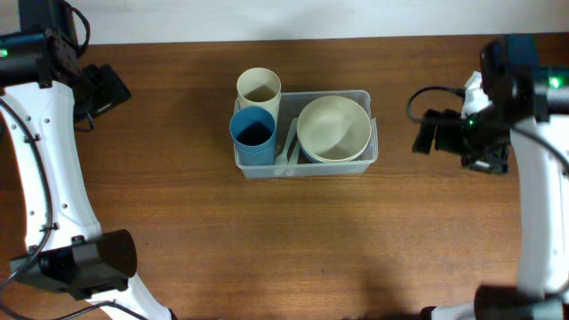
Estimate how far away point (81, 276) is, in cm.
48.2
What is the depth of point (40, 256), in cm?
45.9
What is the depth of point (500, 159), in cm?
59.8
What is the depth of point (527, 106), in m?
0.428
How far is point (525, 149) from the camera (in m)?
0.440
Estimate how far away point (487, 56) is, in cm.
53.6
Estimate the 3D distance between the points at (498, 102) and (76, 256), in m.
0.493
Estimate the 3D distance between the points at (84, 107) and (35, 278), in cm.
25.9
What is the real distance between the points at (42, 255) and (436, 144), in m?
0.535
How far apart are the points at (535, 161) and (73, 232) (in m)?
0.492
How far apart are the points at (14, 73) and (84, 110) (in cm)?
17.4
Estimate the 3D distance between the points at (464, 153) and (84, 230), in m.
0.509
